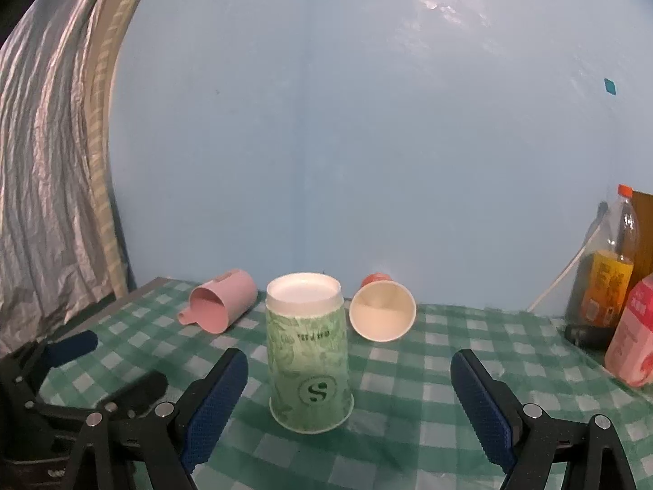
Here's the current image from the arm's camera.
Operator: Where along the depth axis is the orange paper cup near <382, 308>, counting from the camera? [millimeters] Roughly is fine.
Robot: Somewhere near 417 millimetres.
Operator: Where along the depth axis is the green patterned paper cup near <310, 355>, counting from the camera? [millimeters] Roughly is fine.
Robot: Somewhere near 197 millimetres.
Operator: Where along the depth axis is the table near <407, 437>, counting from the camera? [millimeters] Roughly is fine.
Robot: Somewhere near 219 millimetres.
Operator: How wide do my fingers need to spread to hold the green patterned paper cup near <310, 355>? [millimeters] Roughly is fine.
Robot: Somewhere near 64 millimetres.
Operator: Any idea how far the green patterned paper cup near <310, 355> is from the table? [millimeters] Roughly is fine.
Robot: It comes to 120 millimetres.
